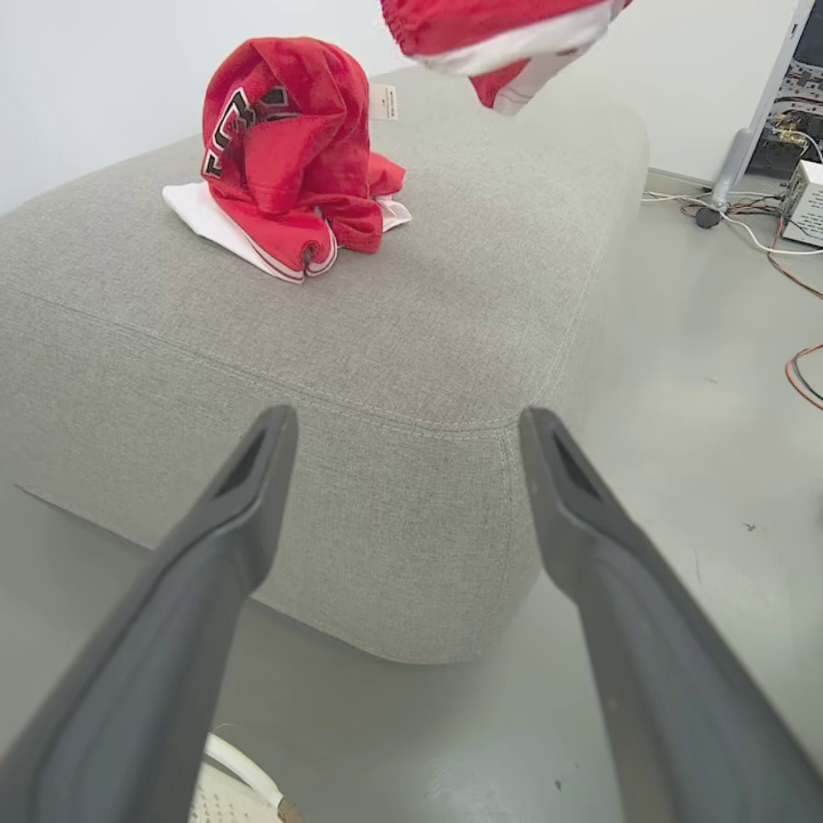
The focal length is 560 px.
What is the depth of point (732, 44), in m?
1.380
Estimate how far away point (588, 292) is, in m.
0.479
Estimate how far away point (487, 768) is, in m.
0.475
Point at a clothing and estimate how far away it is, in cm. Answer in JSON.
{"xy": [294, 173], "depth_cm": 37.5}
